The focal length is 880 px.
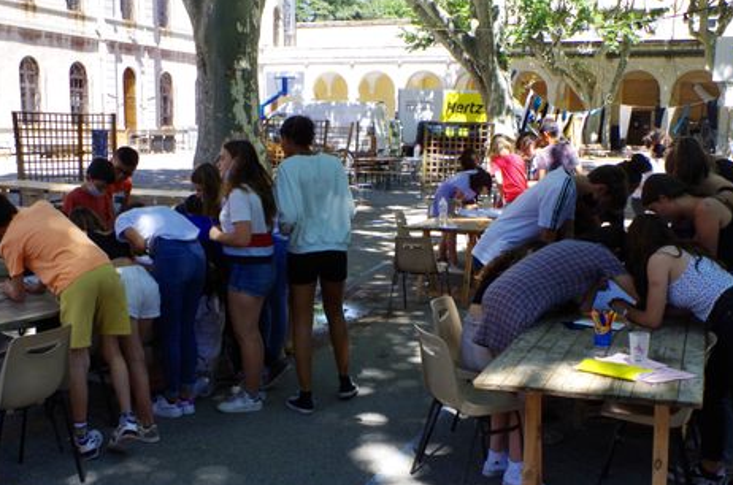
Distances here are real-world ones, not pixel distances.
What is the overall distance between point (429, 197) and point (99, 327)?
14960 mm

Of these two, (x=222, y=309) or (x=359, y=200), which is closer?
(x=222, y=309)

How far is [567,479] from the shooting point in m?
4.47

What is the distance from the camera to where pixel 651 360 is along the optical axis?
3677mm

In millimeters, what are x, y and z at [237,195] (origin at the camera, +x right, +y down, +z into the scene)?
(-739, -266, 5058)

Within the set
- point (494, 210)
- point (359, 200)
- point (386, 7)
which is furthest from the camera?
point (386, 7)

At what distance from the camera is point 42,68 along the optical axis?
33.6 meters

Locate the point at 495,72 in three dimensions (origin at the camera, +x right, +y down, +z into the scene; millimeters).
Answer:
(2788, -3666, 19285)

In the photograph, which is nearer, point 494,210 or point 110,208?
point 110,208

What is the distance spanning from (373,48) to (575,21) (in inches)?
689

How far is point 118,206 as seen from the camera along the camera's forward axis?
8.60 m

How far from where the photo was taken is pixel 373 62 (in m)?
45.8

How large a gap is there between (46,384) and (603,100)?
1449 inches

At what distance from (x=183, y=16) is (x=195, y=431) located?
3841 cm

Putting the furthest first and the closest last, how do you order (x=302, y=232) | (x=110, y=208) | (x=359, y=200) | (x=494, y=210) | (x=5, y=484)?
(x=359, y=200), (x=494, y=210), (x=110, y=208), (x=302, y=232), (x=5, y=484)

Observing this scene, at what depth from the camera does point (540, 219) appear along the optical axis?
17.9 feet

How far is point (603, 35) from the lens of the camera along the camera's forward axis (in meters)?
29.9

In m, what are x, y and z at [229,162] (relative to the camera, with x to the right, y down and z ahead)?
(-0.81, -0.47, 5.25)

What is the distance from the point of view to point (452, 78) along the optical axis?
44.2 metres

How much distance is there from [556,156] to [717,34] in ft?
70.9

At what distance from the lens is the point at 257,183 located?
515 centimetres

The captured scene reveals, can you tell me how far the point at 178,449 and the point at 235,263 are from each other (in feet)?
3.63

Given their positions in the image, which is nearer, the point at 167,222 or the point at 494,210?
the point at 167,222
